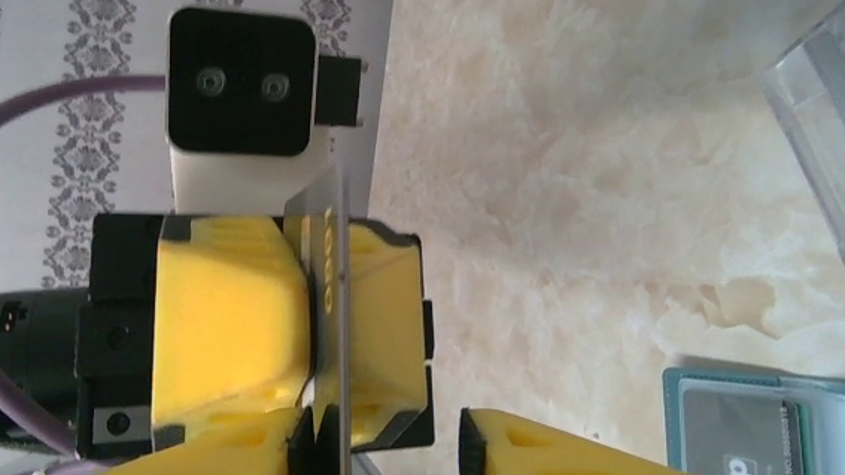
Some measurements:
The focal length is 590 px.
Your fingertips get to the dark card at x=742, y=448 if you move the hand 16.4 cm right, 13.9 cm down and 12.4 cm forward.
